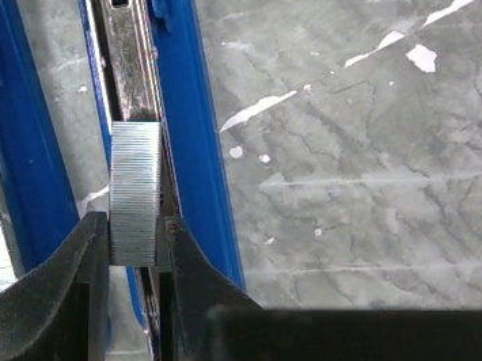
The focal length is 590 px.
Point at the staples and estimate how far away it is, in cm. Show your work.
Position in the image: (137, 186)
Endpoints: (133, 266), (137, 121)
Size in pixels = √((137 - 133)² + (266 - 121)²) = 145 px
True size ≈ 3.7 cm
Depth = focal length × true size / size in pixels = 590 × 3.7 / 145 = 15.1 cm
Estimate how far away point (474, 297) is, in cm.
18.1
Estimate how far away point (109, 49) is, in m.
0.157
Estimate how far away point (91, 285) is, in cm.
9.7
